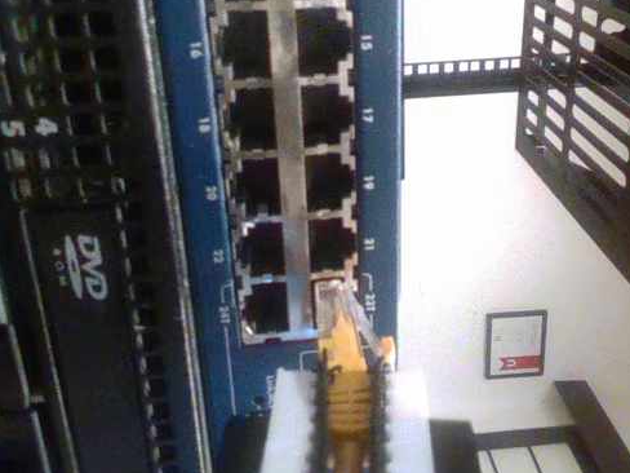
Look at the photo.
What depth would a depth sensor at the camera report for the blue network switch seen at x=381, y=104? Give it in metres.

The blue network switch seen at x=381, y=104 sits about 0.15 m away.

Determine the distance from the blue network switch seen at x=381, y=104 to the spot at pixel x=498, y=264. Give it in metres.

3.03 m

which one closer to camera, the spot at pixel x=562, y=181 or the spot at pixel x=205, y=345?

The spot at pixel x=205, y=345 is the nearer one.

